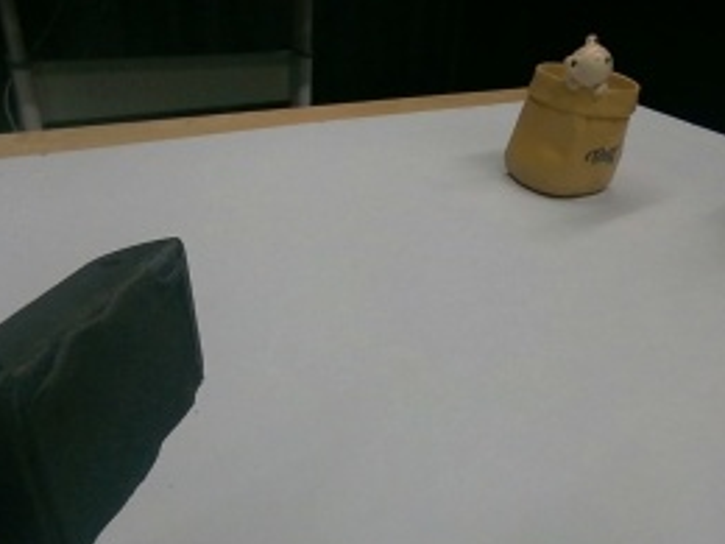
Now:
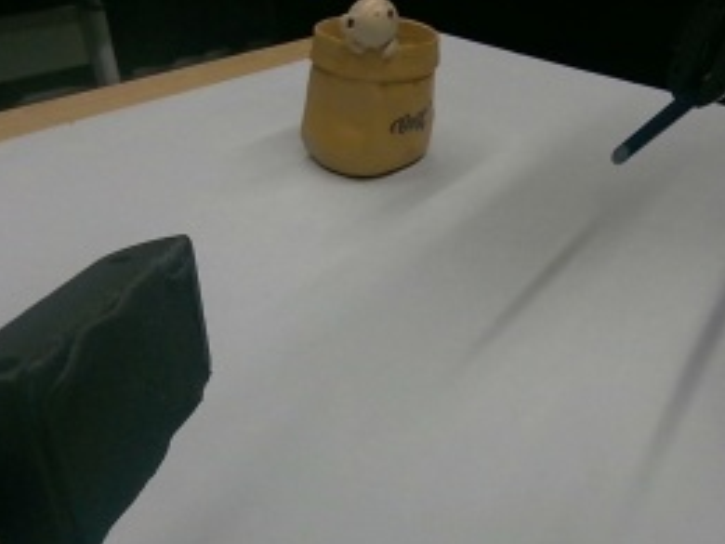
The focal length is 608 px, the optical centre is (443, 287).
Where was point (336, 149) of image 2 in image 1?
[534, 167]
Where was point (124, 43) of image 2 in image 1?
[319, 87]
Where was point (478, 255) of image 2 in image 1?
[651, 269]
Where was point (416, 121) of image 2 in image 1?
[608, 155]
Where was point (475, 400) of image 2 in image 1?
[646, 368]
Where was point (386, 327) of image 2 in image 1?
[570, 304]
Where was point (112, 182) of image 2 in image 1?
[352, 167]
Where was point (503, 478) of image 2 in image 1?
[668, 425]
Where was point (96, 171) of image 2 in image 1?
[339, 158]
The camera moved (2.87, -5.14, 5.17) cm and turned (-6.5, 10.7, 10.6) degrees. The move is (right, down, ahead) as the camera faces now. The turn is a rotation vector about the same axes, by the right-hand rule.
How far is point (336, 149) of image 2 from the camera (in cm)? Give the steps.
In image 1: (534, 167)
Lens distortion: small
Corrected for the turn = (534, 167) rotated by (6.5, -10.7, -10.6) degrees = (391, 90)
Disparity in y = 90 - 149 = -59 px
Pixels from centre = 90 - 287 = -197 px
Depth = (focal length * move down - pixels from centre * move ahead) / disparity = (608 * (-5.14) - (-197) * 5.17) / (-59) = (-3125.12 - (-1018.49)) / (-59) = -2106.63 / (-59) = 35.7 cm
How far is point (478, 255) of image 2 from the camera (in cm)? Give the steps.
In image 1: (651, 269)
Lens distortion: small
Corrected for the turn = (651, 269) rotated by (6.5, -10.7, -10.6) degrees = (520, 175)
Disparity in y = 175 - 255 = -80 px
Pixels from centre = 175 - 287 = -112 px
Depth = (focal length * move down - pixels from centre * move ahead) / disparity = (608 * (-5.14) - (-112) * 5.17) / (-80) = (-3125.12 - (-579.04)) / (-80) = -2546.08 / (-80) = 31.8 cm
